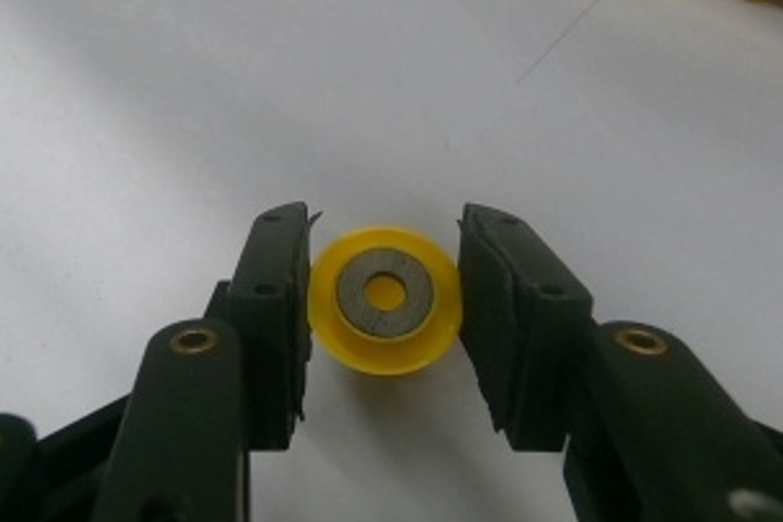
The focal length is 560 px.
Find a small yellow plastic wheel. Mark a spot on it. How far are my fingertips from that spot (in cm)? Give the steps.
Where the fingertips would meet: pixel (384, 270), depth ≈ 11.2 cm
Small yellow plastic wheel: pixel (383, 301), depth ≈ 8.9 cm
Ahead = object depth − fingertip depth = 8.9 − 11.2 = -2.3 cm
Right of the fingertips ≈ -0.2 cm
Down from the fingertips ≈ 0.4 cm
Total distance = √(ahead² + right² + down²) = √((-2.3)² + (-0.2)² + 0.4²) = 2.3 cm
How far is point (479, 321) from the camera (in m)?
0.088
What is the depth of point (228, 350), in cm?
6.8
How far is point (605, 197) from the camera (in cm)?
14.0
